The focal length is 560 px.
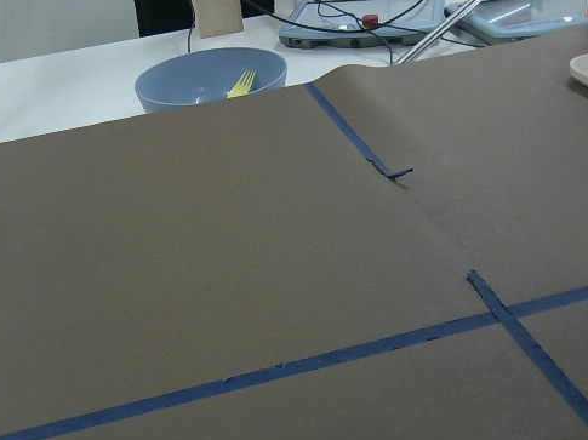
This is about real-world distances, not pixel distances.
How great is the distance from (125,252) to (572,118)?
1.342ft

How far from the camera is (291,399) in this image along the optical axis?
0.971ft

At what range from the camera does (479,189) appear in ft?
1.46

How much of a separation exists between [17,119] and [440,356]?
0.84 m

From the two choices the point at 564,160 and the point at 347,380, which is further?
the point at 564,160

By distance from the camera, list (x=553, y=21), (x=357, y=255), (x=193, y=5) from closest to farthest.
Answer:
(x=357, y=255)
(x=553, y=21)
(x=193, y=5)

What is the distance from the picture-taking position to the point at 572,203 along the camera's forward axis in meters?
0.42

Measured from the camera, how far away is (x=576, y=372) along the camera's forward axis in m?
0.30

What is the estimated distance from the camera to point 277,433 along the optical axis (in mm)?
280

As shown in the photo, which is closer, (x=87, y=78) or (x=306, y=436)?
(x=306, y=436)

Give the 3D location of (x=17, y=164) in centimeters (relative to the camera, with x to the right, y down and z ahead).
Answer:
(-27.4, -5.6, 54.7)

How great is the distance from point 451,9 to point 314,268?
33.81 inches

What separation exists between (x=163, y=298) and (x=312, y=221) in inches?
5.03

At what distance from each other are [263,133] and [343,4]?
69.8 centimetres

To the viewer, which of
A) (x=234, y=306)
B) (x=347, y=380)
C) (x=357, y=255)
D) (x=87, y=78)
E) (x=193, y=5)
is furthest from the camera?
(x=193, y=5)

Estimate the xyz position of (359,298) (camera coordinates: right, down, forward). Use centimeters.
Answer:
(4.1, 5.0, 35.5)

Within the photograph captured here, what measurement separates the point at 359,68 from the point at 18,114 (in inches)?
23.59

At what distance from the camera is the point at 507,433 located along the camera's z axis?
272 mm

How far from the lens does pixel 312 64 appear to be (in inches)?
38.58

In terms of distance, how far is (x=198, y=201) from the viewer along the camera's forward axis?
1.519ft

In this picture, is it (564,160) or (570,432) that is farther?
(564,160)

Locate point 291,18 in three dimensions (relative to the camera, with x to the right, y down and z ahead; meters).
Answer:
(-0.006, -0.392, 1.120)

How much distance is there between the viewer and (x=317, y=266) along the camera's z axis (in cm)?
38.5
